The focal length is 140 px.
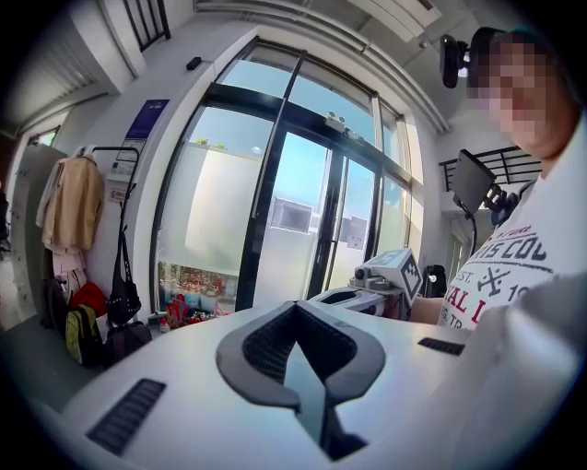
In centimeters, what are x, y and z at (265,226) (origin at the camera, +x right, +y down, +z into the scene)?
(-28.8, -9.1, 143.0)

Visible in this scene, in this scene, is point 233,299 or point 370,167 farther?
point 370,167

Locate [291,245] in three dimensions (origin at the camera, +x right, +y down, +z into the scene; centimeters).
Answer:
(-2.0, 11.8, 153.1)

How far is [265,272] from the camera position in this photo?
1450 mm

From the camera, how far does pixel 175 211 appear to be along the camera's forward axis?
116.0cm

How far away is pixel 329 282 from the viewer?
1687 millimetres

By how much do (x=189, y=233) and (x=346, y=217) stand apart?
1.827 meters

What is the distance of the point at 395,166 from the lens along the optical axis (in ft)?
6.598

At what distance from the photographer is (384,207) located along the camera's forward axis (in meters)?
1.961

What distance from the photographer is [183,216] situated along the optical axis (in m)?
1.194

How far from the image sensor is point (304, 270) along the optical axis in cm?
159.0

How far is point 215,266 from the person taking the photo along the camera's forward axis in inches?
52.42

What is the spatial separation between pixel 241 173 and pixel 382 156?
2189mm

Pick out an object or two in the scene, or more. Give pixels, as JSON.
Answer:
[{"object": "glass doors", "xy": [303, 212]}, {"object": "coat rack", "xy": [114, 149]}, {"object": "beige coat", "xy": [74, 206]}]

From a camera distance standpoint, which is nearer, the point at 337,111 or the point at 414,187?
the point at 337,111

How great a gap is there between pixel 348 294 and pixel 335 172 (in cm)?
178.9

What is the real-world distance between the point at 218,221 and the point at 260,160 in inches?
31.50

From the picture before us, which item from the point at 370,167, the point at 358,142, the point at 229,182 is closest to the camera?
the point at 229,182
